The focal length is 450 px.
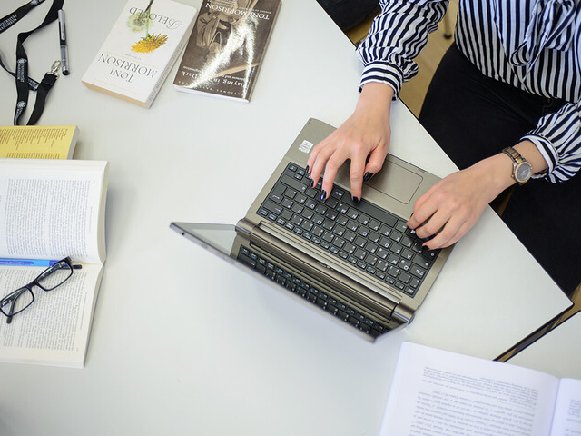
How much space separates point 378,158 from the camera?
0.76 meters

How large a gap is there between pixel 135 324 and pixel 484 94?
897 mm

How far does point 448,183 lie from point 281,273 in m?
0.31

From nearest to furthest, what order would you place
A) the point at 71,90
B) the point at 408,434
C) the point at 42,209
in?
the point at 408,434
the point at 42,209
the point at 71,90

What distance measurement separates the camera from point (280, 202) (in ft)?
2.46

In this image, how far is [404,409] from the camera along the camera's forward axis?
0.65 metres

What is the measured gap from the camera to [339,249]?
2.32 feet

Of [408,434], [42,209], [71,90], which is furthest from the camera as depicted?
[71,90]

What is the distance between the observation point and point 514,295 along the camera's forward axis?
701mm

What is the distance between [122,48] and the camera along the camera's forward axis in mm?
938

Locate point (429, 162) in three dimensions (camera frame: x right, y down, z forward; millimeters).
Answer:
(250, -100, 794)

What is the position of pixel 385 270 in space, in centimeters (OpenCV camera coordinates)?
(15, 8, 69)

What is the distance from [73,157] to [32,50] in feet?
1.00

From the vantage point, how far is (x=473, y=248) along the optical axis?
733 millimetres

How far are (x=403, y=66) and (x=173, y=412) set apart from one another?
74cm

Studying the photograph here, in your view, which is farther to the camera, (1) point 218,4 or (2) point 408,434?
(1) point 218,4

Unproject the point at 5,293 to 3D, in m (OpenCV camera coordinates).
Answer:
(-0.49, 0.13, 0.79)

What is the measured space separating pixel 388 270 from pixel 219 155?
1.27ft

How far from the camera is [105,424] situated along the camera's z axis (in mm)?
709

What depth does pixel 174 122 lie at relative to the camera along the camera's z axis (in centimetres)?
89

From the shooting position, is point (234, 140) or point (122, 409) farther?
point (234, 140)

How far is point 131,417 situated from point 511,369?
1.92 ft
